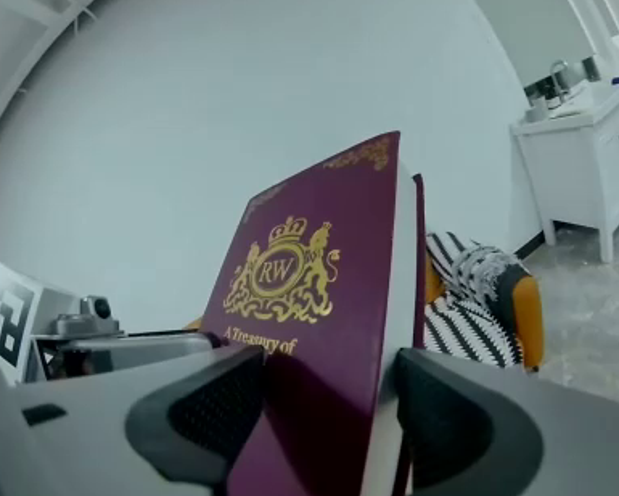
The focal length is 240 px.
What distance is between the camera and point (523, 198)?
110.7cm

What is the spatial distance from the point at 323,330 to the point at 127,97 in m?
1.537

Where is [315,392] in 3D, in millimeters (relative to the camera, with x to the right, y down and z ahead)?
(2, 61, 95)

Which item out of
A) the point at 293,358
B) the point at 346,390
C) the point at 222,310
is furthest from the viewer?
the point at 222,310

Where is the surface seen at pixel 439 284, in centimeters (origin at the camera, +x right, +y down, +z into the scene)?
(55.5, 16.3, 94.8)

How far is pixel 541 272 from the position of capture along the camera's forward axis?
104.0 cm

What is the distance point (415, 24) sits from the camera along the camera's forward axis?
0.876 meters

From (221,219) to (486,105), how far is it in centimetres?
153.1

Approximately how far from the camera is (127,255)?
1212mm

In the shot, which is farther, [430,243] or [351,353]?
[430,243]

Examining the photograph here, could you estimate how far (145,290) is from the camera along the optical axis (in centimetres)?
127.0

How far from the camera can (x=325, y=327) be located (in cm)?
10.2

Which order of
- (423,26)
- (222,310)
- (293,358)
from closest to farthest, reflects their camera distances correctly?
1. (293,358)
2. (222,310)
3. (423,26)

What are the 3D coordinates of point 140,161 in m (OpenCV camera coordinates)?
(-0.875, -0.424, 1.076)

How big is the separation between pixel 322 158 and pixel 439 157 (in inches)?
23.70

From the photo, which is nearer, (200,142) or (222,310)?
(222,310)

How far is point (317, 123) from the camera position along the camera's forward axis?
103.6cm

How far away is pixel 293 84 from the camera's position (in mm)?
986

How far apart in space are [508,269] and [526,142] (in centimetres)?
93.7

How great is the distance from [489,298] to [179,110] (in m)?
1.513

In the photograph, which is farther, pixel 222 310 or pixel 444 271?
pixel 444 271

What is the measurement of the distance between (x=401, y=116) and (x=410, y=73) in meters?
0.240

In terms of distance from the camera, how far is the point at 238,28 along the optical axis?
2.956ft
